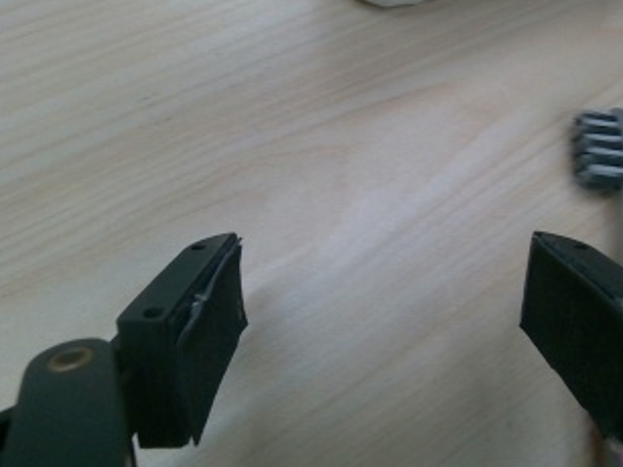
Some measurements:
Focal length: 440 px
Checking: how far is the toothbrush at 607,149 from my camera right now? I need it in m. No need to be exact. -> Somewhere near 0.13 m.
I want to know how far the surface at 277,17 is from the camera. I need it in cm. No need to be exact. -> 16 cm.
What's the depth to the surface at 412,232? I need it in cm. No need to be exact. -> That's 13 cm.
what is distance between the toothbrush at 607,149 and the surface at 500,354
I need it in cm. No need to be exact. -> Somewhere around 7 cm.
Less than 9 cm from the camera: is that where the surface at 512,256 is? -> no
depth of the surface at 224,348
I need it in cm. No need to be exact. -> The surface at 224,348 sits about 9 cm away.
